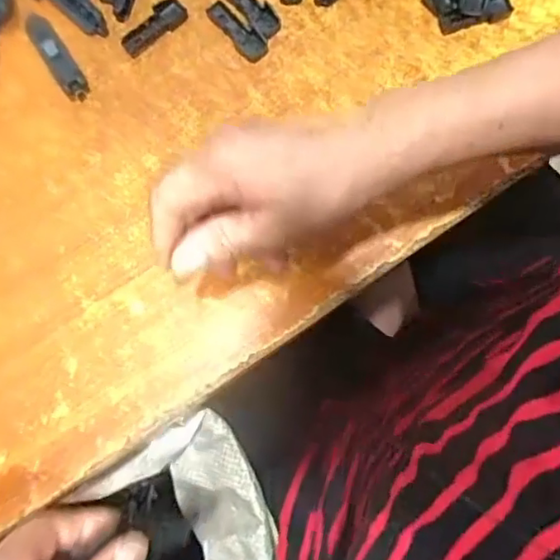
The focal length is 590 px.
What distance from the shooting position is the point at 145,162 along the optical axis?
40.1 cm

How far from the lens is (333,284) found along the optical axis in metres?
0.378

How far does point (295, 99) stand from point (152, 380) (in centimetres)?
21.0

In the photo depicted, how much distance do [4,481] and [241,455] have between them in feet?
0.542

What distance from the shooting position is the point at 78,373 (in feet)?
1.229

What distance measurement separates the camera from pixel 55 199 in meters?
0.397

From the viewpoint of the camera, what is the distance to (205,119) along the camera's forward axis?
0.406m

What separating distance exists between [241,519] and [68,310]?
215 millimetres

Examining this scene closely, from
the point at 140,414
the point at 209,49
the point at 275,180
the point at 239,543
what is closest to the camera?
the point at 275,180

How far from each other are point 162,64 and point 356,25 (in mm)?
140

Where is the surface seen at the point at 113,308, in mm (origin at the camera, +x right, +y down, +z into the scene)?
(-107, 19, 381)

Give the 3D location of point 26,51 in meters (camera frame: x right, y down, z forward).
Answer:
(-0.180, -0.162, 0.419)

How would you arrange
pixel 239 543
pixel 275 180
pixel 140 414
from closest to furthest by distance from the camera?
pixel 275 180, pixel 140 414, pixel 239 543

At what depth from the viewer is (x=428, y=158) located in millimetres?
272

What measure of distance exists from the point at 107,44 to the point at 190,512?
388mm

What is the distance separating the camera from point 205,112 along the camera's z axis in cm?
40.7

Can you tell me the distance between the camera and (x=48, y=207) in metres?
0.396

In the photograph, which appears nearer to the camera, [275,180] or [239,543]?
[275,180]

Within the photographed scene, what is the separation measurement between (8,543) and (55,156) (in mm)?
240

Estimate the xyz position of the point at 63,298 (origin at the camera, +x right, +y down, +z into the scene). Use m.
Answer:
(-0.140, 0.012, 0.384)

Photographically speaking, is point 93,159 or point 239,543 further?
point 239,543

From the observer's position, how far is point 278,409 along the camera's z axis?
52.2cm

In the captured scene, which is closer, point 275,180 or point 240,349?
point 275,180
